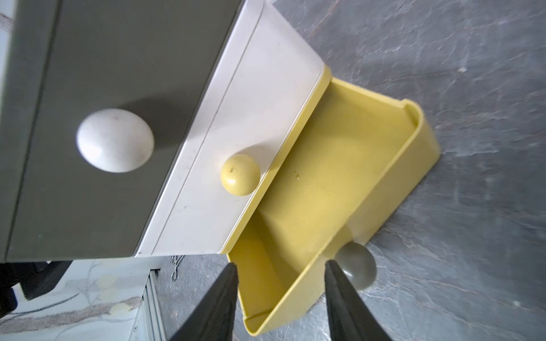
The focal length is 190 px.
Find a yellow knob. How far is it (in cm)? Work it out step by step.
Location: (239, 174)
Endpoints: (226, 160), (254, 189)
Size in the image = √((254 − 226)² + (189 − 160)²) = 40 px
Real size ≈ 2.6 cm
Distance = focal length × real size / size in the image = 190 × 2.6 / 40 = 12.3 cm
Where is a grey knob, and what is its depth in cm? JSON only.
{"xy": [353, 257], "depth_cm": 12.6}
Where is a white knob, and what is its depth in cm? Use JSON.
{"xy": [114, 136], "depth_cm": 8.4}
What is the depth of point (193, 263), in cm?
39.3
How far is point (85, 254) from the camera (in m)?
0.120
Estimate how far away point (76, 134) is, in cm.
9.0
